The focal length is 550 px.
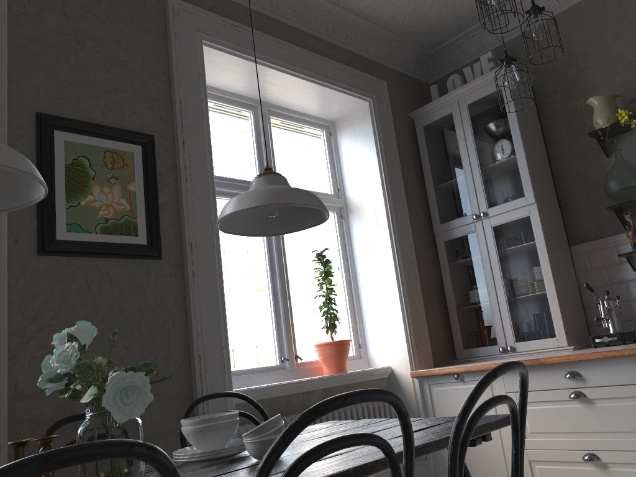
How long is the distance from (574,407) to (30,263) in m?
2.60

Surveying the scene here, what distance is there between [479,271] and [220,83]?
211cm

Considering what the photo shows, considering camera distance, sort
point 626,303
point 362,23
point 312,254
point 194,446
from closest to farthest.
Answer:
1. point 194,446
2. point 626,303
3. point 362,23
4. point 312,254

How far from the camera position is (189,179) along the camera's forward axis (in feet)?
8.94

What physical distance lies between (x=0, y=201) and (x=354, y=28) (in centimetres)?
308

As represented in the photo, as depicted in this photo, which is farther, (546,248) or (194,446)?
(546,248)

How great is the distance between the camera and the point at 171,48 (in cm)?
285

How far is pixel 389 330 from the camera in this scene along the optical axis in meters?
3.71

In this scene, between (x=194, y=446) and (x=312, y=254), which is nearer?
(x=194, y=446)

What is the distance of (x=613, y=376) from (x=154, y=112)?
2588mm

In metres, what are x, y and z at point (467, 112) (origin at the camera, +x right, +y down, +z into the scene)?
(0.89, -0.89, 3.89)

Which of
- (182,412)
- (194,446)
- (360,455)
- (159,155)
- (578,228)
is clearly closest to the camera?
(360,455)

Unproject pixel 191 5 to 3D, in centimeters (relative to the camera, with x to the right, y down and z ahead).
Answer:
(-82, -127, 301)

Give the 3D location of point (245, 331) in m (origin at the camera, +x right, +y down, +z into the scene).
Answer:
(-1.31, 1.26, 7.45)

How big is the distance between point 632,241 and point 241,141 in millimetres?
6086

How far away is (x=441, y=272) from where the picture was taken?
4074 millimetres

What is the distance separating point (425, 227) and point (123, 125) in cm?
226

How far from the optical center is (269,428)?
61.2 inches

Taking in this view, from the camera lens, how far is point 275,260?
350cm

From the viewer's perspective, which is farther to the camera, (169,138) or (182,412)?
(169,138)

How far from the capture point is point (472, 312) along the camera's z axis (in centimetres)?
377

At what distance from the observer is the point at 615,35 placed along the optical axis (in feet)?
11.8

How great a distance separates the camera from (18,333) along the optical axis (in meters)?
2.07
